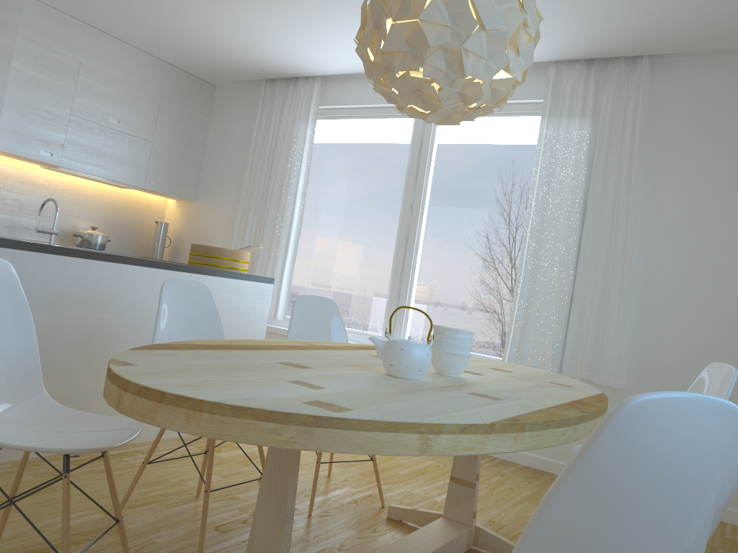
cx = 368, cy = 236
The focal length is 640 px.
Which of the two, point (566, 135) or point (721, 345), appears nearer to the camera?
point (721, 345)

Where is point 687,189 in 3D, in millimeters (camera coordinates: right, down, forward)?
(1943, -288, 3887)

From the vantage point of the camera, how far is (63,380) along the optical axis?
295 cm

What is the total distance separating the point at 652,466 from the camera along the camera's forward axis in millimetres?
804

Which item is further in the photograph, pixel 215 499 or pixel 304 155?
pixel 304 155

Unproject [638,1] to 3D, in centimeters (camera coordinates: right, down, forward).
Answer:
(143, -125, 340)

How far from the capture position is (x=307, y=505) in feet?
9.15

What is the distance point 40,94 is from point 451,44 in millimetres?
3921

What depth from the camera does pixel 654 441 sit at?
31.4 inches

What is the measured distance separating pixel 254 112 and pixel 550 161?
9.33 ft

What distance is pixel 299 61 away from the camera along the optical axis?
5151 mm

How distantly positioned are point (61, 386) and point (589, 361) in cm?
294

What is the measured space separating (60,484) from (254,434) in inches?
74.1

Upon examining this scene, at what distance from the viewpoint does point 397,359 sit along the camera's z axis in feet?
6.09

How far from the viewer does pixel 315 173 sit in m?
5.53

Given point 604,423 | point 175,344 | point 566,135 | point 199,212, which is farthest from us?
point 199,212

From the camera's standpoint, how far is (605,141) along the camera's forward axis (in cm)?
413

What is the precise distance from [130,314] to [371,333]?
7.13 ft

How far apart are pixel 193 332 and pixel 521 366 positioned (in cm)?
149

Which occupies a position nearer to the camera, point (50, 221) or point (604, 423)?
point (604, 423)

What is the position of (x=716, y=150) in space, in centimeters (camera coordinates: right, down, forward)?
(209, -52, 384)

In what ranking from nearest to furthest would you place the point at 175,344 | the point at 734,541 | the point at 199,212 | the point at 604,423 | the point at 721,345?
the point at 604,423 < the point at 175,344 < the point at 734,541 < the point at 721,345 < the point at 199,212

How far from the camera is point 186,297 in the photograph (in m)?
2.61
